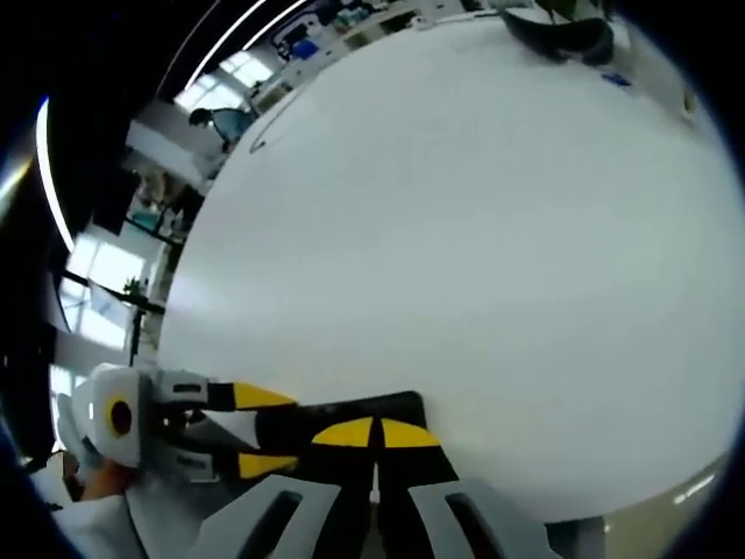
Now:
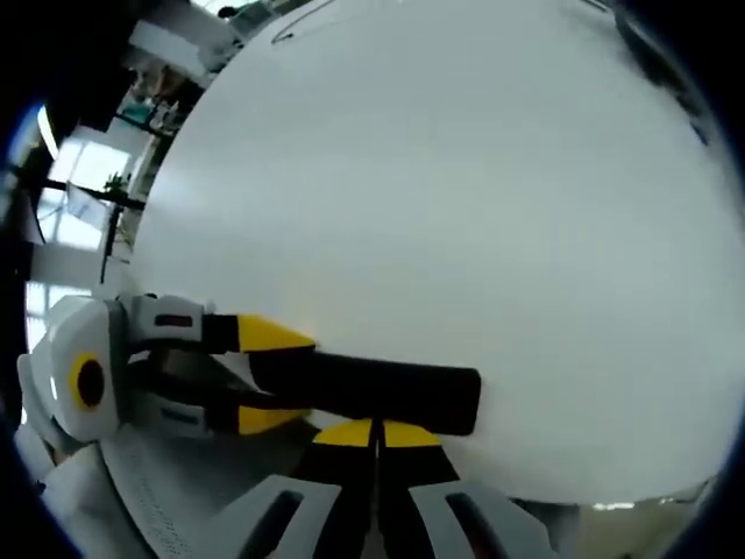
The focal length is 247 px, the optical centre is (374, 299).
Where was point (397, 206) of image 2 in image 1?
[344, 283]
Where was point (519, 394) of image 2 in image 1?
[472, 415]
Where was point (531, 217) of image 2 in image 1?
[446, 254]
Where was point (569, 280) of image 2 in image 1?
[495, 294]
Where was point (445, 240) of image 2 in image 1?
[380, 300]
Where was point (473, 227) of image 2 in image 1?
[399, 282]
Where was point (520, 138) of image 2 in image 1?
[430, 189]
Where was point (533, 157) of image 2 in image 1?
[442, 201]
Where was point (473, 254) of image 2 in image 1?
[402, 304]
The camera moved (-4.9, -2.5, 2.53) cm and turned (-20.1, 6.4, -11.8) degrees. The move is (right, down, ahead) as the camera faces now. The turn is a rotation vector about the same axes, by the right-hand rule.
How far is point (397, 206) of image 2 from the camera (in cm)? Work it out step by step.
Match in image 1: (344, 283)
Lens distortion: small
With the camera's turn undone = (344, 283) rotated by (20.1, -6.4, 11.8) degrees = (325, 179)
Shift in x = 325 - 397 = -72 px
Pixels from centre = 325 - 374 = -49 px
Depth = (focal length * move right - pixels from centre * move ahead) / shift = (247 * (-4.9) - (-49) * 2.53) / (-72) = (-1210.3 - (-123.97)) / (-72) = -1086.33 / (-72) = 15.1 cm
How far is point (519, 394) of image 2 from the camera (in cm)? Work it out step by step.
Match in image 1: (472, 415)
Lens distortion: too large to triangulate
Depth: about 11.0 cm
